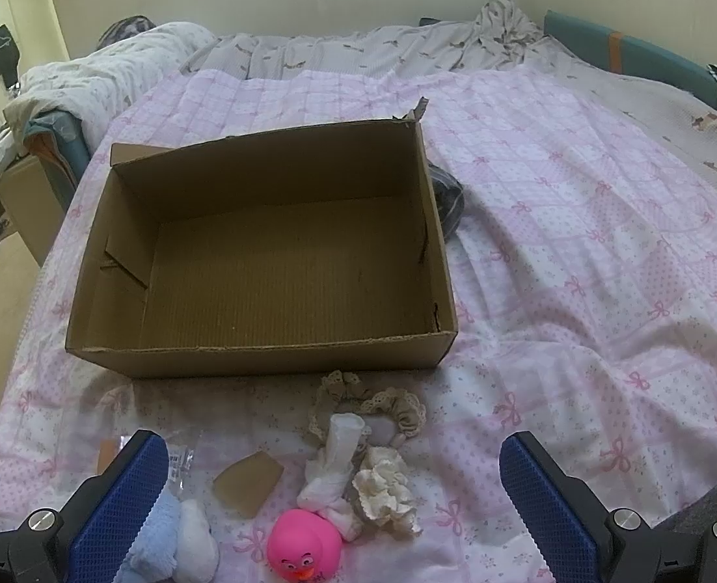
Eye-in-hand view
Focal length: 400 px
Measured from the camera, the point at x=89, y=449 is 0.262 meters away.
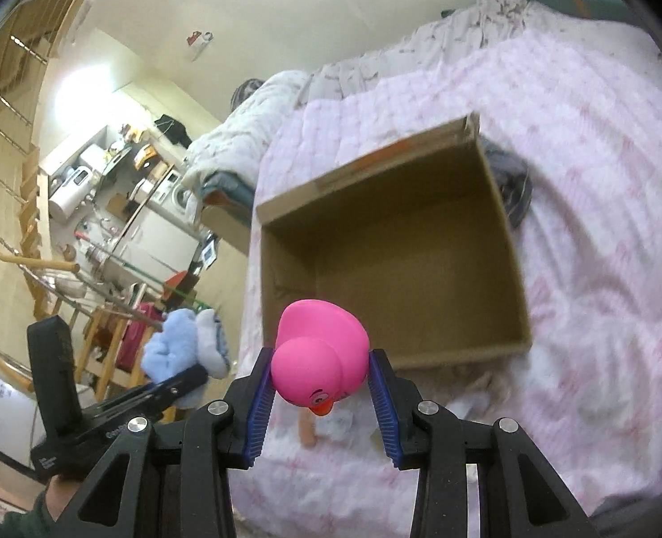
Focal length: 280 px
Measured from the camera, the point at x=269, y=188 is 0.674 meters away.
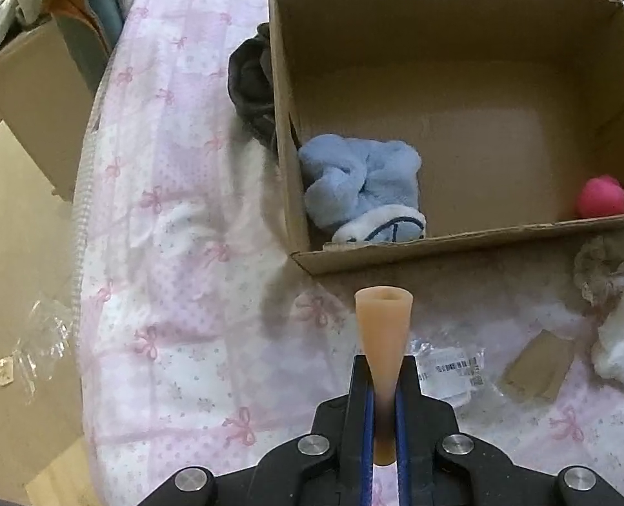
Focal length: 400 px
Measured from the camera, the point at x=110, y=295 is 0.314 meters away.
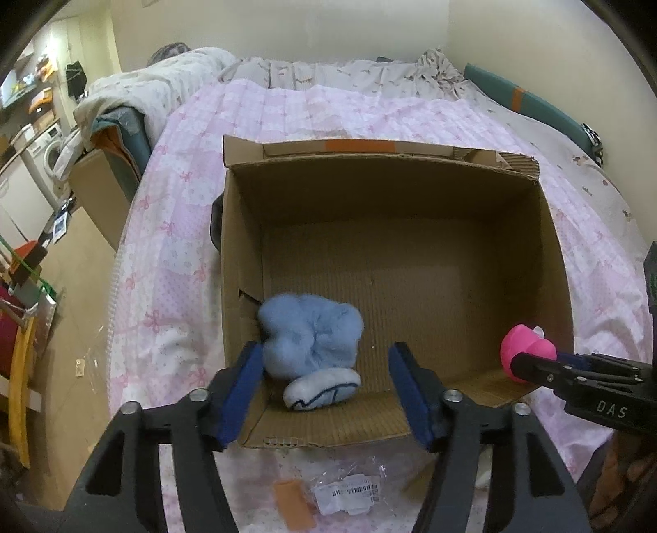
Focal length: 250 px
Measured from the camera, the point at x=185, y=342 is 0.231 meters away.
